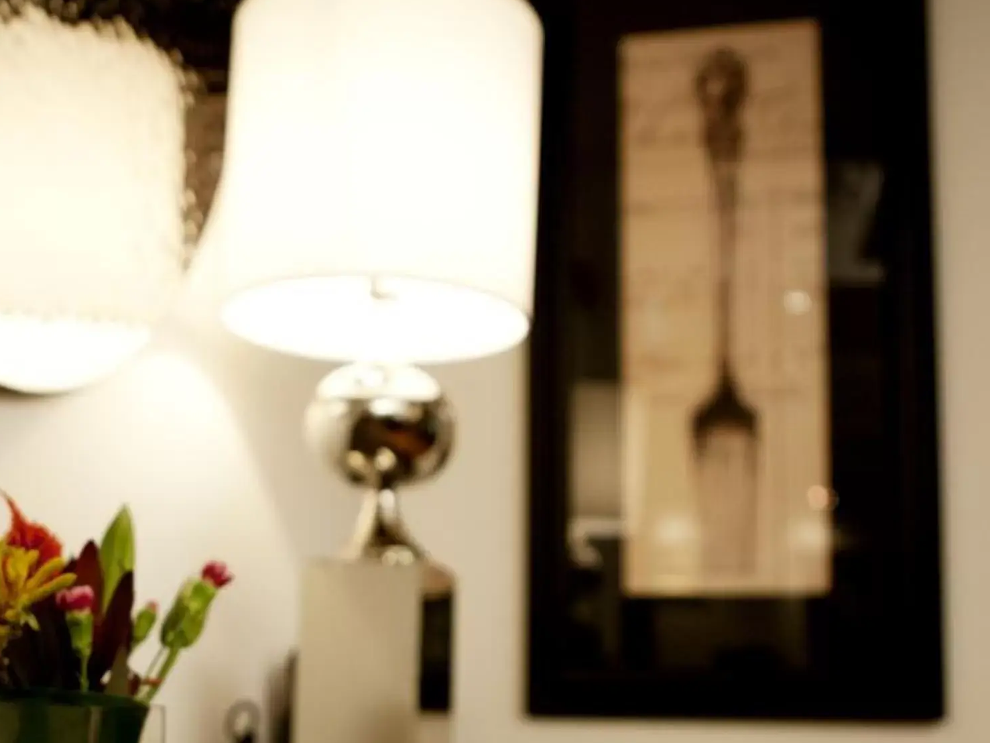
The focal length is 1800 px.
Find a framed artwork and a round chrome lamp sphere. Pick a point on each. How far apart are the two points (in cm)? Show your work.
Framed artwork: at (733, 319), depth ≈ 184.2 cm
Round chrome lamp sphere: at (381, 446), depth ≈ 157.3 cm
Offset in the image plane ≈ 40.0 cm
Depth offset = 184.2 − 157.3 = 26.9 cm
Total distance = √(offset in the image plane² + depth offset²) = √(40.0² + 26.9²) = 48.2 cm
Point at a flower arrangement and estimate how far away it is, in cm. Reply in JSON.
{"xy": [46, 611], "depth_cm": 90.4}
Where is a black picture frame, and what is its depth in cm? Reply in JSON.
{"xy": [866, 317], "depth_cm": 179.6}
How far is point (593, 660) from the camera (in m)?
1.854
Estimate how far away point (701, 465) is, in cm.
183.8
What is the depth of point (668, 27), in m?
1.878
